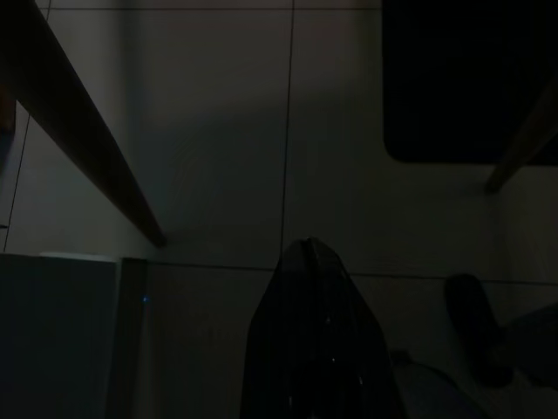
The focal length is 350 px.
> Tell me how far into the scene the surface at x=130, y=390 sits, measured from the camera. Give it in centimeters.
62.6
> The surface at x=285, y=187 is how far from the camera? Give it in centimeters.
68.9
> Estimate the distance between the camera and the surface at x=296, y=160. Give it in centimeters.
69.6
